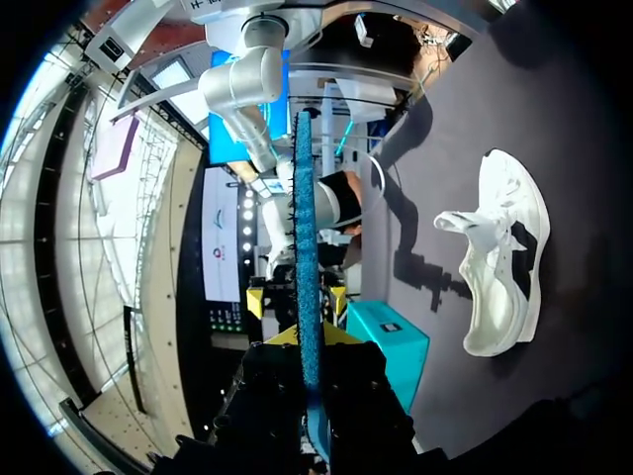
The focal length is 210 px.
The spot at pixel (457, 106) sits 29 centimetres from the camera.
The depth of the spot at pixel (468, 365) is 28 centimetres.
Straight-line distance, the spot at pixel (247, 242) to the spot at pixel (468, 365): 661 centimetres.
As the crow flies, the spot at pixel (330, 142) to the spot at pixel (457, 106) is 203 centimetres.
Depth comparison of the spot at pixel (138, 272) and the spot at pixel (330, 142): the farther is the spot at pixel (138, 272).
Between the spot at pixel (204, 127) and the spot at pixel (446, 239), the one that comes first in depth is the spot at pixel (446, 239).
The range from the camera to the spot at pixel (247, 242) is 642 centimetres.
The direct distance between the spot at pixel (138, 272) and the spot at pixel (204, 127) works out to 415 centimetres.
